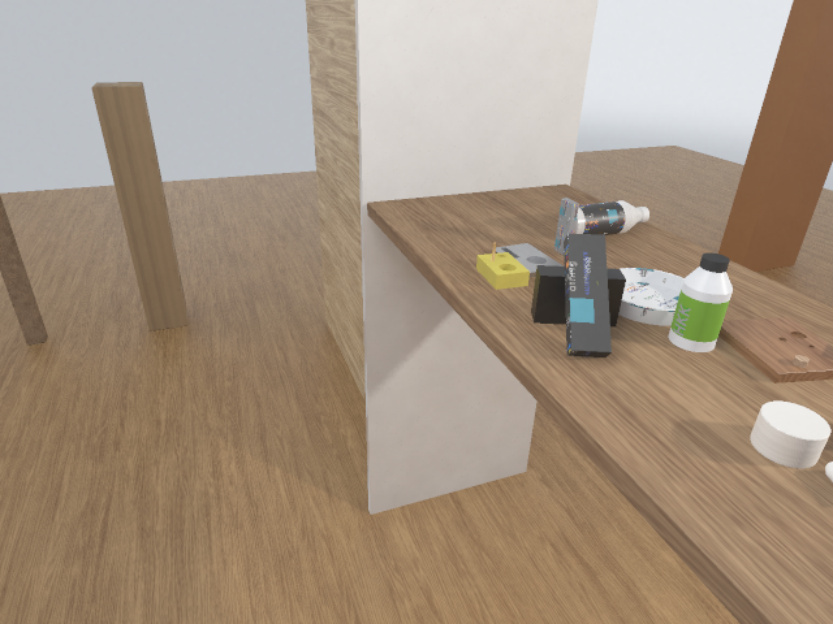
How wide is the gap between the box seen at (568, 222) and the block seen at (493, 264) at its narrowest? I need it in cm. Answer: About 11.4 cm
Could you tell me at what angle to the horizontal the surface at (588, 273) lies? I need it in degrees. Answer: About 42 deg
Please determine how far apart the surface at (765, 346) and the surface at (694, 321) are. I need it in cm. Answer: About 9.6 cm
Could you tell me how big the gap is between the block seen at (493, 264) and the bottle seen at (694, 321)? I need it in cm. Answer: About 21.3 cm
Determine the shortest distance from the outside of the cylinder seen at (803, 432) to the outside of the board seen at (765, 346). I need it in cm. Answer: About 9.2 cm
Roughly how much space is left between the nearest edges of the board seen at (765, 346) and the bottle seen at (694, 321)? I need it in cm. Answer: About 1.6 cm
